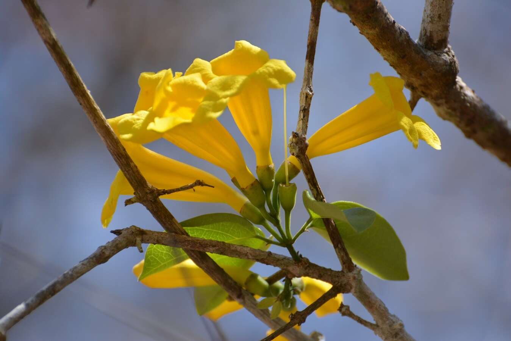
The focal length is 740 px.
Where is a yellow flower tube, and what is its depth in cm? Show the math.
Position in the image: (369, 123)
Edges: (278, 171), (408, 108)
Apparent size = √((408 − 278)² + (171 − 108)²) = 144 px
True size ≈ 5.2 cm
Depth = focal length × true size ÷ apparent size = 740 × 5.2 ÷ 144 = 26.7 cm
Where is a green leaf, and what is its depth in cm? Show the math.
Position in the image: (207, 231)
Edges: (144, 259), (257, 227)
Apparent size = √((257 − 144)² + (259 − 227)²) = 117 px
True size ≈ 4.3 cm
Depth = focal length × true size ÷ apparent size = 740 × 4.3 ÷ 117 = 27.2 cm
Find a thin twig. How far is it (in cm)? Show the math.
Position in the image: (171, 191)
Edges: (124, 202), (214, 186)
Apparent size = √((214 − 124)² + (202 − 186)²) = 91 px
True size ≈ 3.1 cm
Depth = focal length × true size ÷ apparent size = 740 × 3.1 ÷ 91 = 25.2 cm
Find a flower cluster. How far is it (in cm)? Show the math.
Position in the image: (216, 146)
Edges: (116, 174), (428, 128)
Apparent size = √((428 − 116)² + (174 − 128)²) = 315 px
True size ≈ 11.4 cm
Depth = focal length × true size ÷ apparent size = 740 × 11.4 ÷ 315 = 26.8 cm
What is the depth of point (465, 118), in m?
0.224
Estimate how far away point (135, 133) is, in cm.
23.4
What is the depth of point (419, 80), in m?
0.238
